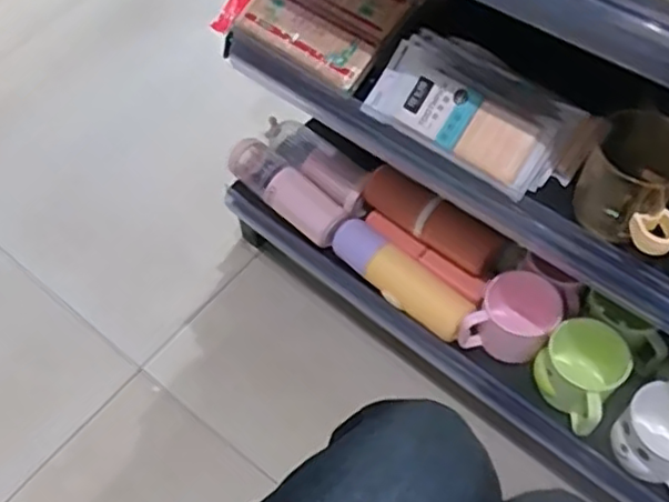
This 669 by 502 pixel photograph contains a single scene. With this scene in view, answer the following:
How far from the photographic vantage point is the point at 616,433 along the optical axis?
81.8 centimetres

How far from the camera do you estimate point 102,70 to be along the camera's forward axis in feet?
4.74

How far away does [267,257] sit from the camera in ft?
3.99

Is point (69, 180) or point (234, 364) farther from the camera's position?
point (69, 180)

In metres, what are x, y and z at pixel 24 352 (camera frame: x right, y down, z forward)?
(-0.487, 0.160, 1.086)

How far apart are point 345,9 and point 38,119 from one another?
84.4 cm

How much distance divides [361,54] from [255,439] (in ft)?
2.07

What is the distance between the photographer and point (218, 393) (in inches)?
44.20

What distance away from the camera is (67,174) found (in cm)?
144.3

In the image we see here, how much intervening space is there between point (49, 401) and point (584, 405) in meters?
0.78

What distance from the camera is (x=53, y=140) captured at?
1.41 meters

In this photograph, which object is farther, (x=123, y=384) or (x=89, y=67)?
(x=89, y=67)

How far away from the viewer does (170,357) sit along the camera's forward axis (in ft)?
3.72

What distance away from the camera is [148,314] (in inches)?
58.20

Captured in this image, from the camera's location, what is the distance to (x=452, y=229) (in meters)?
0.94

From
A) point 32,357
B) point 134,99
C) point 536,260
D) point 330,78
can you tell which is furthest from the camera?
point 134,99

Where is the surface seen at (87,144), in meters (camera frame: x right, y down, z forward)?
(-0.509, -0.218, 1.428)

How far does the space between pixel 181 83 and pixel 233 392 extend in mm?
673

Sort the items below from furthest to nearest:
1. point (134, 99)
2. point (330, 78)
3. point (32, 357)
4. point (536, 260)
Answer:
1. point (134, 99)
2. point (32, 357)
3. point (536, 260)
4. point (330, 78)

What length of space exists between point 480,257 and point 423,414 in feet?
1.49

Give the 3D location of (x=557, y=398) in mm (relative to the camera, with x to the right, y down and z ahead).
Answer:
(268, 177, 857)

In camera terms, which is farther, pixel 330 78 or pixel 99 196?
pixel 99 196

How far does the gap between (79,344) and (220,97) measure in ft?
2.02
